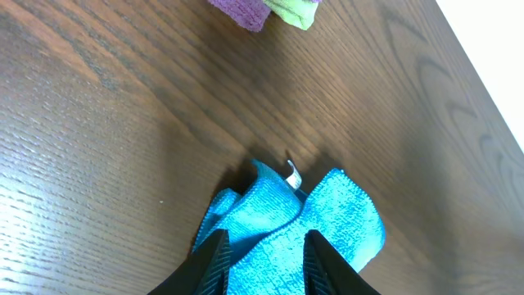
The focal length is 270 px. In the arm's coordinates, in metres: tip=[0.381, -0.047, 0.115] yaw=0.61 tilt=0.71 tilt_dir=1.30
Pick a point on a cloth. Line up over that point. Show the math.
Cloth: at (268, 220)
Where the gripper would land: (171, 188)
Offset right in the picture ≈ 0.059 m
Offset up in the picture ≈ -0.023 m
Picture right, in the arm's axes = (cos(yaw), sin(yaw)) = (cos(0.61), sin(0.61)) = (0.820, 0.573)
Picture up, in the arm's axes = (-sin(yaw), cos(yaw)) = (-0.573, 0.820)
Move = offset right × picture right + offset up × picture up = 0.059 × (0.820, 0.573) + (-0.023) × (-0.573, 0.820) = (0.062, 0.015) m
New position = tip + move = (0.381, -0.047) + (0.062, 0.015) = (0.443, -0.032) m
Distance to move = √(0.062² + 0.015²) = 0.064 m
Lined up to begin with (within 0.02 m)? 0.064 ≥ 0.02, so no
